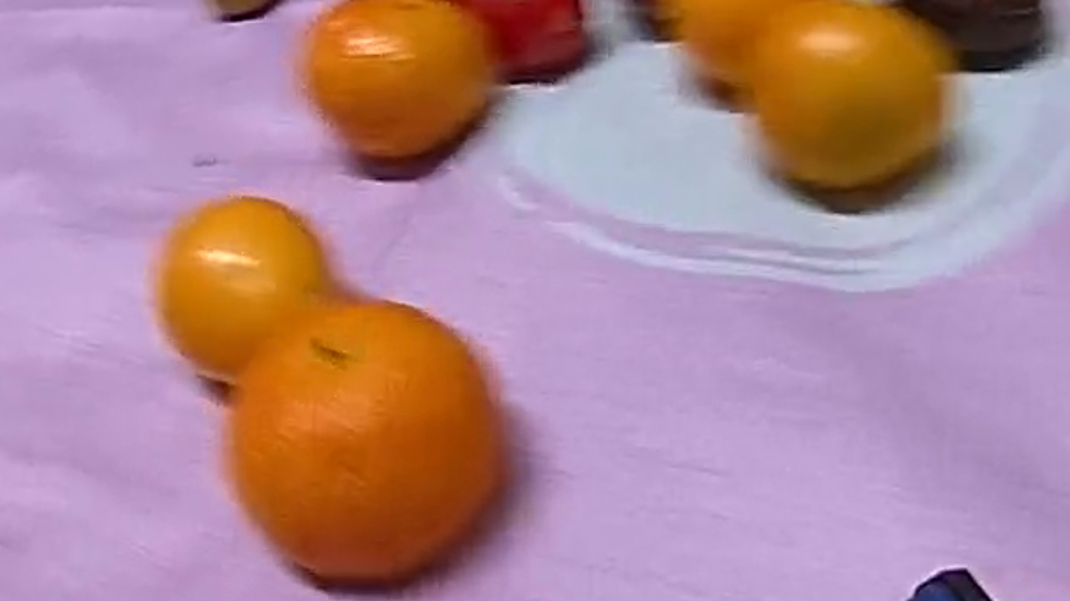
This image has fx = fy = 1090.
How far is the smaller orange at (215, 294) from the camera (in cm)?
20.5
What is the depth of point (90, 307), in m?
0.24
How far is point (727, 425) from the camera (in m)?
0.17
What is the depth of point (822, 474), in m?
0.16
